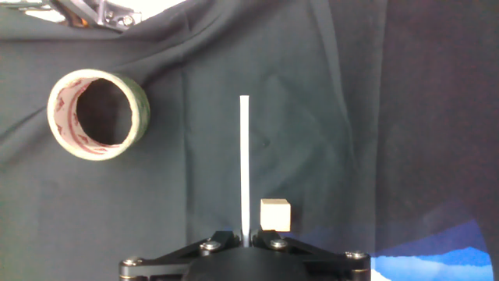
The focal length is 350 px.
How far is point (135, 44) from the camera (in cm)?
39.6
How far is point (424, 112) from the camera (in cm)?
42.7
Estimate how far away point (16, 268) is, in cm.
39.4
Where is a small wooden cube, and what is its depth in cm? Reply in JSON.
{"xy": [274, 207], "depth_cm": 38.9}
